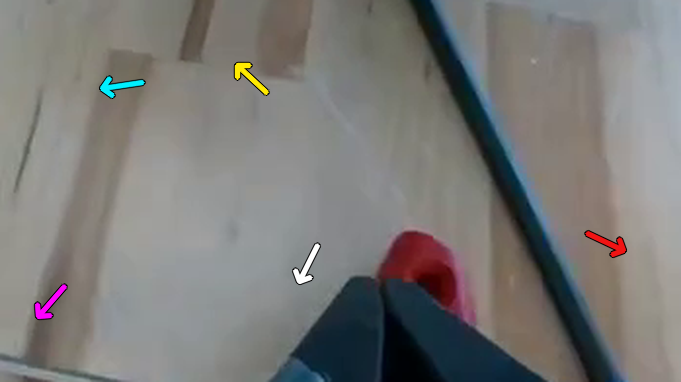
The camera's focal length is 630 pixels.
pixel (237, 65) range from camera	139 mm
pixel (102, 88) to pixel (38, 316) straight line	48 mm
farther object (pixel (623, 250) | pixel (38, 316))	pixel (623, 250)
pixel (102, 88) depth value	130 mm
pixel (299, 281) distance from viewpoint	123 mm
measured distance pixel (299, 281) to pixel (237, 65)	50 mm
